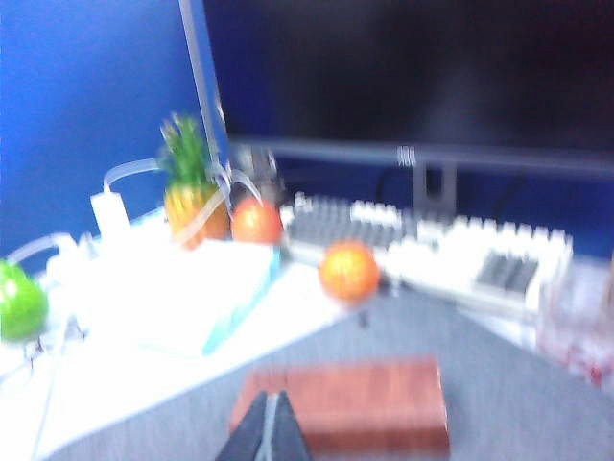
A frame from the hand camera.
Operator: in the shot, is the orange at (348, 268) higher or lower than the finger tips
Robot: The orange at (348, 268) is higher in the shot.
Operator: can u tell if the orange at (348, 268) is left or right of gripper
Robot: For alignment with the orange at (348, 268), the direction of travel is right.
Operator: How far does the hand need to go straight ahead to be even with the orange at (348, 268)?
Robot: The gripper's remaining advance to be level with the orange at (348, 268) is 360 mm.
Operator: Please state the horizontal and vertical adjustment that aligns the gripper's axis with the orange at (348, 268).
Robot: The sideways and vertical offset from the gripper's axis to the orange at (348, 268) is 45 mm right and 232 mm down.
